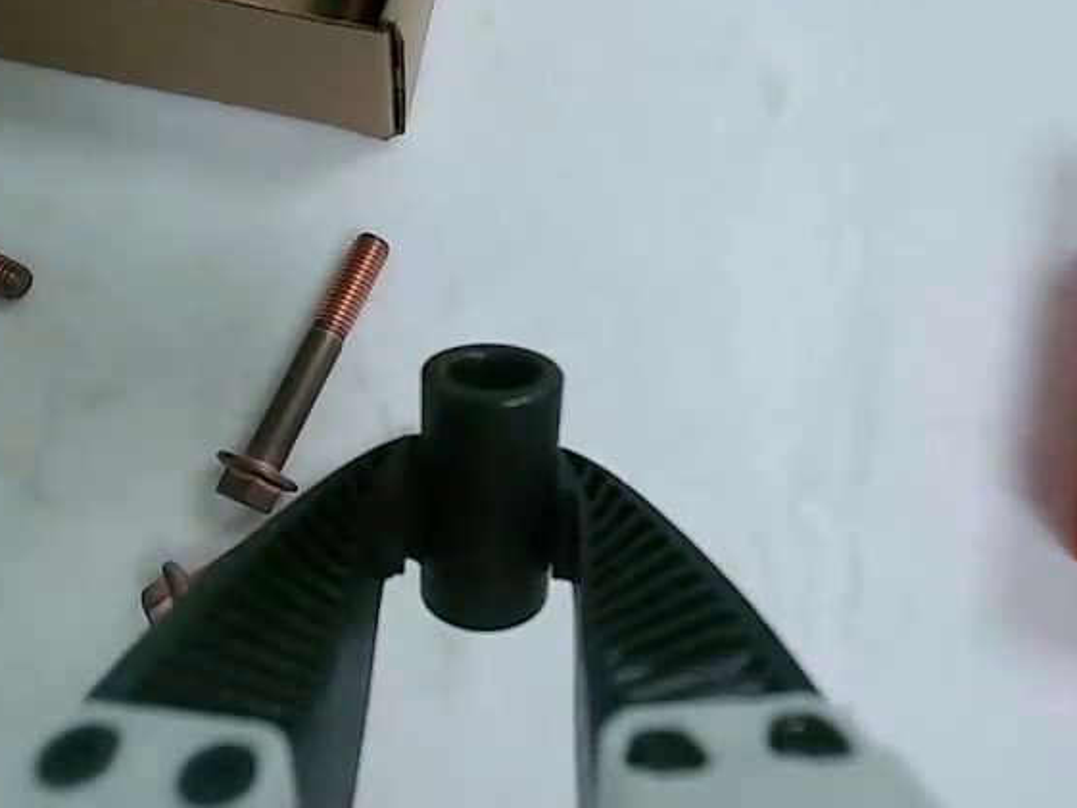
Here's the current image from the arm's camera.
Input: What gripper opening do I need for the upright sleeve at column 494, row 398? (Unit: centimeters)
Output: 2.1
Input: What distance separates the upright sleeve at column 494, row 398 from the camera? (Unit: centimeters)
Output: 11.9
